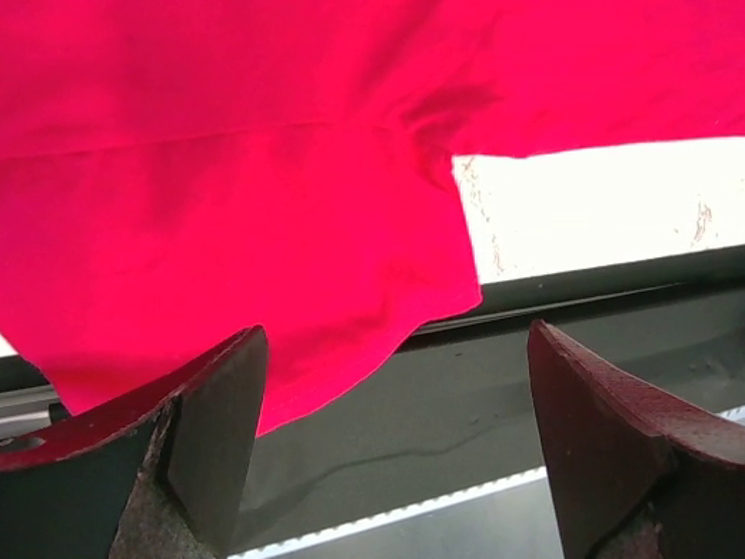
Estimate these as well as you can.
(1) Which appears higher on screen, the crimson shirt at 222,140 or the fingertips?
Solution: the crimson shirt at 222,140
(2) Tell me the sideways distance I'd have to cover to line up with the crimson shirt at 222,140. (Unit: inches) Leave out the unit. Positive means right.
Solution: -2.6
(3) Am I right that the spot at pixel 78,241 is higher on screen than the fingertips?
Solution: yes
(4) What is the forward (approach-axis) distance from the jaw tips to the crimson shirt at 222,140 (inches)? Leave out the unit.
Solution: 3.7
